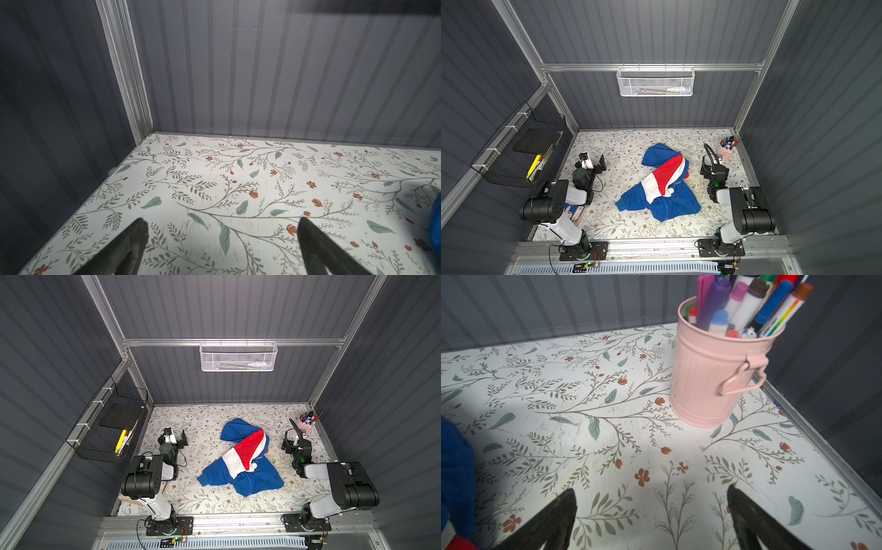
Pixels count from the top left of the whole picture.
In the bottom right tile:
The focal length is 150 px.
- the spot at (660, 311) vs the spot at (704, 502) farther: The spot at (660, 311)
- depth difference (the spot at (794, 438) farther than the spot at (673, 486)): 4cm
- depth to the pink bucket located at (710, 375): 15cm
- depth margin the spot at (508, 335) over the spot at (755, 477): 19cm
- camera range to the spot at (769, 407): 23cm
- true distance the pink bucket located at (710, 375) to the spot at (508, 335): 47cm
